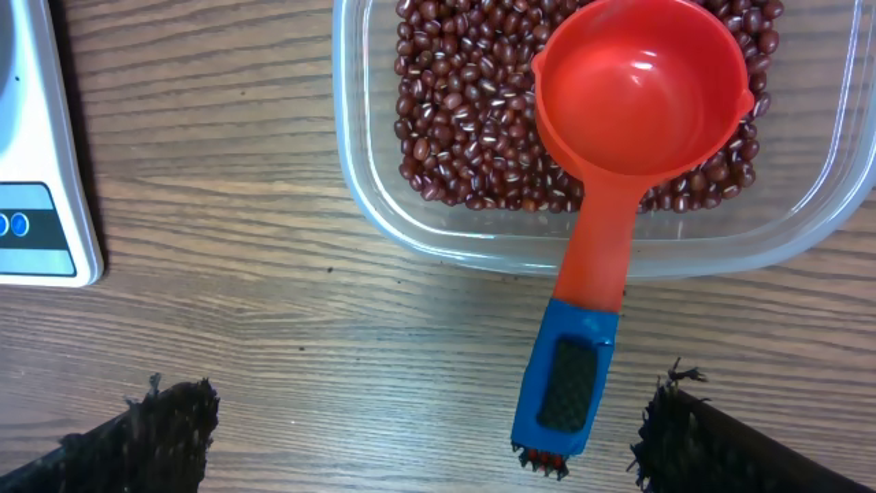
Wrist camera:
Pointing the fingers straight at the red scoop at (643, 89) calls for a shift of 7.3cm right and 5.6cm up.
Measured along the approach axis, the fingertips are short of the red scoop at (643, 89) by 9.2cm.
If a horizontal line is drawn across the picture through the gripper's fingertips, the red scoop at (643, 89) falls above it.
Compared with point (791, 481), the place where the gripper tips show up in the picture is higher.
